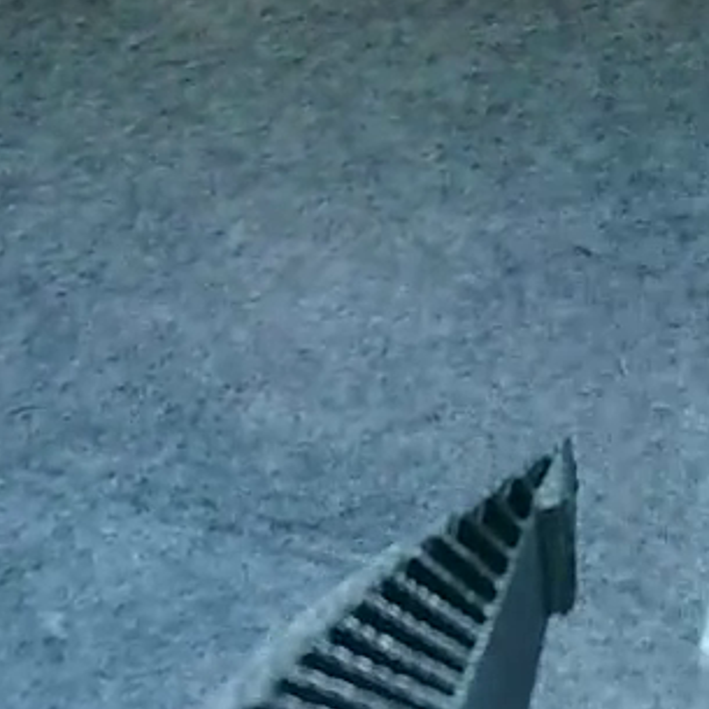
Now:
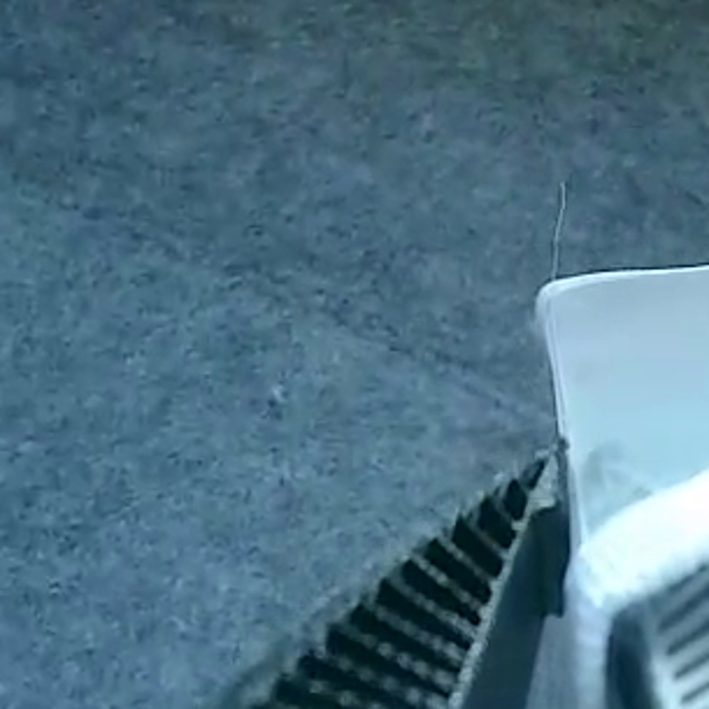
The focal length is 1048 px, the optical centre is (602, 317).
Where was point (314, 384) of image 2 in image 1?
[108, 601]
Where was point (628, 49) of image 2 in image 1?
[475, 99]
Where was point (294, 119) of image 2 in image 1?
[69, 268]
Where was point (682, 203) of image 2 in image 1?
[570, 259]
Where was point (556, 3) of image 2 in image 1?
[382, 69]
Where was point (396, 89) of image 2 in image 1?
[195, 205]
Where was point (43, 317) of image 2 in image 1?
out of view
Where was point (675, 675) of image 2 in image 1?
moved
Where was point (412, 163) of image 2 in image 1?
[221, 287]
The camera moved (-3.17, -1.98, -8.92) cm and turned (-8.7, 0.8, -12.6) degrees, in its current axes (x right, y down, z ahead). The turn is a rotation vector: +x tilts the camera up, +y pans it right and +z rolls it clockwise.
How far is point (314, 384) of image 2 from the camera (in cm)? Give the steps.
Same point in image 1: (108, 601)
Lens distortion: small
Corrected for the turn = (108, 601) rotated by (8.7, -0.8, 12.6) degrees = (69, 325)
Shift in x = 69 - 314 = -245 px
Pixels from centre = 69 - 602 = -533 px
Depth = (focal length * move right - pixels from centre * move ahead) / shift = (1048 * (-3.17) - (-533) * (-8.92)) / (-245) = (-3322.16 - 4754.36) / (-245) = -8076.52 / (-245) = 33.0 cm
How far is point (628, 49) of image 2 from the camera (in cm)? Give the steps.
Same point in image 1: (475, 99)
Lens distortion: small
Corrected for the turn = (475, 99) rotated by (8.7, -0.8, 12.6) degrees = (525, -99)
Shift in y = -99 - 49 = -148 px
Pixels from centre = -99 - 317 = -416 px
Depth = (focal length * move down - pixels from centre * move ahead) / shift = (1048 * (-1.98) - (-416) * (-8.92)) / (-148) = (-2075.04 - 3710.72) / (-148) = -5785.76 / (-148) = 39.1 cm
